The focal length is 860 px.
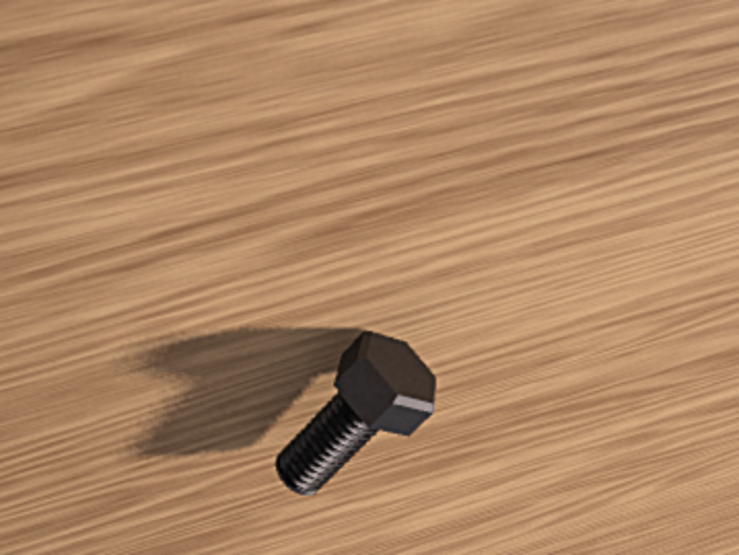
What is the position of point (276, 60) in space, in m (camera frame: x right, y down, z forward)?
(-0.011, -0.026, 0.103)

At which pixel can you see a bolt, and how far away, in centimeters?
(369,399), 13.5 centimeters

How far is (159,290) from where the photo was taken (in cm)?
12.3

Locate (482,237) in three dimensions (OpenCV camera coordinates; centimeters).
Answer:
(1.8, -0.6, 13.6)

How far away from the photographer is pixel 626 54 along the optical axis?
0.118 metres

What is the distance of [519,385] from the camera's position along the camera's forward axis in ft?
0.559

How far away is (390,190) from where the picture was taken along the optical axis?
123 millimetres

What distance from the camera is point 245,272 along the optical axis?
0.412 ft

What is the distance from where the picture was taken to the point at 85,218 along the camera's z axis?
0.111 meters

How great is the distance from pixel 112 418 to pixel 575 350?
8.7 cm

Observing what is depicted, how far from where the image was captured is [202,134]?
10.7 centimetres

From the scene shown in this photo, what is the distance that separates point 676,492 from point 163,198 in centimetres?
18.0

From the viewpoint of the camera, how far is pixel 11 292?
0.116 m
